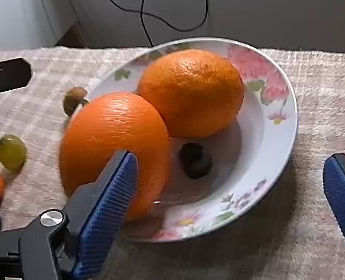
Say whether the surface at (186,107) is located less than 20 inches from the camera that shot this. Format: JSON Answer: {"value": true}
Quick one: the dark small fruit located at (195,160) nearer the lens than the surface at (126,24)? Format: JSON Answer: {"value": true}
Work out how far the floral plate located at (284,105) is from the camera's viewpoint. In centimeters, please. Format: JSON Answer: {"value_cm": 19.8}
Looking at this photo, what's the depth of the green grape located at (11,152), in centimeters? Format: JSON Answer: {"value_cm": 28.2}
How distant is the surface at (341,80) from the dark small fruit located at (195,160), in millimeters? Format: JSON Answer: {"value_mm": 140}
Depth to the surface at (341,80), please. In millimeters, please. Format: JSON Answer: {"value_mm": 230}
